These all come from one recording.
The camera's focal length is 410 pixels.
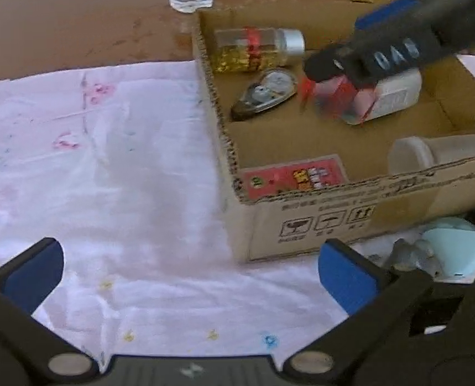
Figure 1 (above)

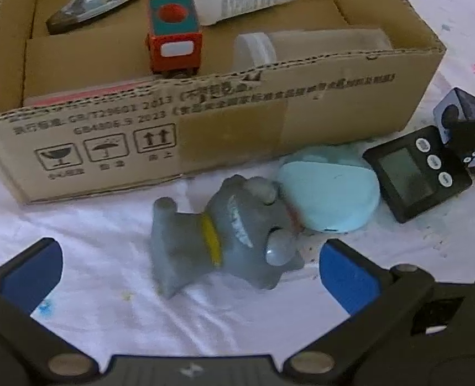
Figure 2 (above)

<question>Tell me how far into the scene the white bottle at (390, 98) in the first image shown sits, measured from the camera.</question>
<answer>35.0 centimetres</answer>
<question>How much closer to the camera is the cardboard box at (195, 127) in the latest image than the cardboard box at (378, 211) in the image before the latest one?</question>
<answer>8.6 centimetres</answer>
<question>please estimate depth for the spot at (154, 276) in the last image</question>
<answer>20.7 centimetres</answer>
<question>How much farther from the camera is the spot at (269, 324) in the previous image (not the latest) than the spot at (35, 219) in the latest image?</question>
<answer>6.1 centimetres</answer>
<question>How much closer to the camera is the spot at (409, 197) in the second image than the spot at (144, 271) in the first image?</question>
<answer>4.6 centimetres</answer>
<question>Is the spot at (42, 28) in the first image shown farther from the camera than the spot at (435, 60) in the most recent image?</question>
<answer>Yes</answer>
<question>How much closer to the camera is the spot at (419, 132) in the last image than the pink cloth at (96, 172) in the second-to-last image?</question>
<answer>7.2 centimetres</answer>
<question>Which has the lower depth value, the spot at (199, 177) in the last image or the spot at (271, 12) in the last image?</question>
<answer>The spot at (199, 177) in the last image</answer>
